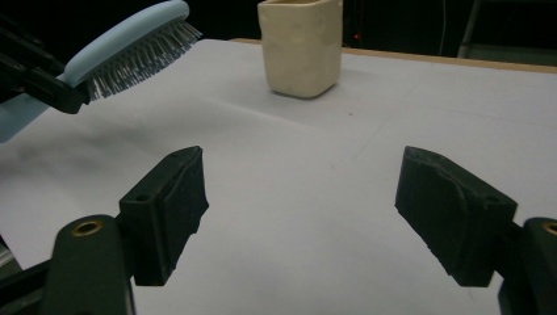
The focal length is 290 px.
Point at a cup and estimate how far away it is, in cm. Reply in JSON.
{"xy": [300, 22], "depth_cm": 30.0}
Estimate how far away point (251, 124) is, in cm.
31.7
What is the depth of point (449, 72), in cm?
38.5
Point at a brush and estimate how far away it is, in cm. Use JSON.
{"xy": [143, 43], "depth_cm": 23.5}
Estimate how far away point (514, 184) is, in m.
0.21
